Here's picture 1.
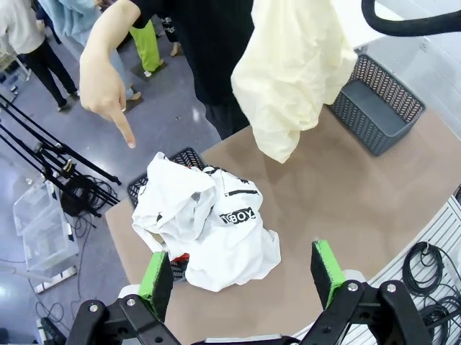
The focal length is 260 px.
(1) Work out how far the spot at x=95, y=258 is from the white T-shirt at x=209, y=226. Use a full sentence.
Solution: The segment joining the spot at x=95, y=258 and the white T-shirt at x=209, y=226 has a length of 1502 mm.
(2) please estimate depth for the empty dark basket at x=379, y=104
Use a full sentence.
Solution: The empty dark basket at x=379, y=104 is at a depth of 791 mm.
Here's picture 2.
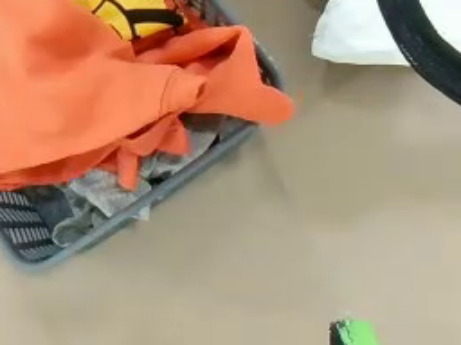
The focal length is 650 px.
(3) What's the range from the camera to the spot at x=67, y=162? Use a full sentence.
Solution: The spot at x=67, y=162 is at a depth of 410 mm.
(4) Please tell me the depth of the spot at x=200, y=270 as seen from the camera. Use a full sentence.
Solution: The depth at the spot at x=200, y=270 is 541 mm.
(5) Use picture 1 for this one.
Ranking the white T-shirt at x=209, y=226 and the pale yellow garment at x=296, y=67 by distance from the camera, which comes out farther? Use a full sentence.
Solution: Between the white T-shirt at x=209, y=226 and the pale yellow garment at x=296, y=67, the one lying at greater depth is the white T-shirt.
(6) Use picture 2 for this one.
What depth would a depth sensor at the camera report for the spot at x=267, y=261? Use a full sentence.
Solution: Seen from the camera, the spot at x=267, y=261 lies at a depth of 543 mm.
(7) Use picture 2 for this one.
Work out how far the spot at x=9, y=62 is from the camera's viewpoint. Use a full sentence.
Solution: From the lens, the spot at x=9, y=62 is about 370 mm away.
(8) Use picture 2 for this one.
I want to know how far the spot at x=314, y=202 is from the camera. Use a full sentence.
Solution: The distance between the lens and the spot at x=314, y=202 is 550 mm.
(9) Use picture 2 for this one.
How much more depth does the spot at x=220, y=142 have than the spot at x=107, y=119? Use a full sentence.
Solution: The offset in depth of the spot at x=220, y=142 relative to the spot at x=107, y=119 is 80 mm.
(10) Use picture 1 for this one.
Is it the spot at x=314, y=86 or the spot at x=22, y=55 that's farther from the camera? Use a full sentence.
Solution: As for the spot at x=314, y=86 and the spot at x=22, y=55, the farther away is the spot at x=22, y=55.
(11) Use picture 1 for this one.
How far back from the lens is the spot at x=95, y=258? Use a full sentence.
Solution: The spot at x=95, y=258 lies at roughly 1631 mm from the camera.
